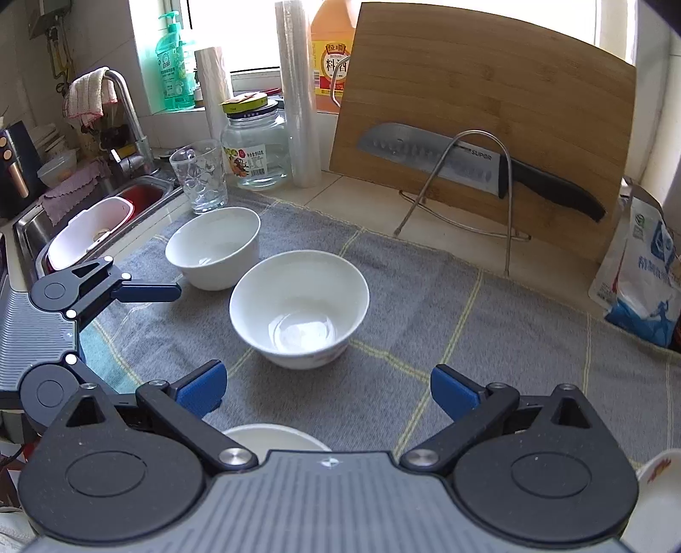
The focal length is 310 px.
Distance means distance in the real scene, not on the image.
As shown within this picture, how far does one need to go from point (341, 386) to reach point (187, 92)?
0.761 meters

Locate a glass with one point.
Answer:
(200, 175)

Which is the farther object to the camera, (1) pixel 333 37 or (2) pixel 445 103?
(1) pixel 333 37

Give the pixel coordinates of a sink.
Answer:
(35, 230)

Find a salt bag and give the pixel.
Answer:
[642, 272]

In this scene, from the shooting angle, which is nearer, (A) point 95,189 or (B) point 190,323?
(B) point 190,323

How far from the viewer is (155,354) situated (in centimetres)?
27.8

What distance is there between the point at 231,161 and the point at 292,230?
0.605 feet

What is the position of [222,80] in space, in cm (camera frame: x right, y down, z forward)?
(-18.1, -35.6, 42.8)

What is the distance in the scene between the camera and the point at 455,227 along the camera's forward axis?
0.389 meters

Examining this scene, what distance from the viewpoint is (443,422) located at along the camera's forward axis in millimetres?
223

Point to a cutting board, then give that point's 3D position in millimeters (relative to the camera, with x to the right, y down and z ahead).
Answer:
[489,106], at (173, -200, 270)

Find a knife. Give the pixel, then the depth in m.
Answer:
(429, 153), 0.319 m

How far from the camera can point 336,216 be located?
0.421 meters

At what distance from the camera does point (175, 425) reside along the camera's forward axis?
6.3 centimetres

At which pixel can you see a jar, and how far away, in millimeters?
(256, 145), 436 millimeters

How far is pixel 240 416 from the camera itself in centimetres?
23.5

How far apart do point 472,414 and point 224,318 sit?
269 millimetres

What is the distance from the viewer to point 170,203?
0.492 metres

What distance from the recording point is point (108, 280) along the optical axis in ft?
0.651

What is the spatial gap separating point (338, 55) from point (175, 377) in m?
0.464

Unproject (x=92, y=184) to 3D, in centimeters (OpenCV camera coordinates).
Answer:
(-77.9, -34.9, 78.2)

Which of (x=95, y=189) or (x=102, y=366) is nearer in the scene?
(x=102, y=366)
